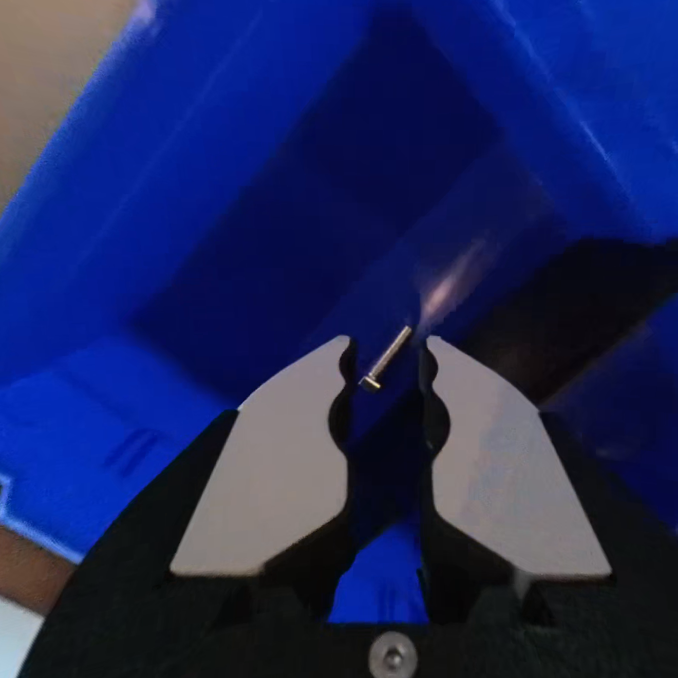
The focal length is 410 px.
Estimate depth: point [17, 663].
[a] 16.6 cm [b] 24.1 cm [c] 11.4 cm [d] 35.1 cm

[b]

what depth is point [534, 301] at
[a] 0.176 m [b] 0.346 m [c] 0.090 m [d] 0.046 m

[a]

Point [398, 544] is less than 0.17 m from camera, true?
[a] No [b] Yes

[a]

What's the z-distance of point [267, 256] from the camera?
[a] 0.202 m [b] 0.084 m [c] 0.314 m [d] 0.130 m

[a]

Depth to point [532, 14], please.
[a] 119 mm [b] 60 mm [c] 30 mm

[a]

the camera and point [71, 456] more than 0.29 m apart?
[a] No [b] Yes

[a]

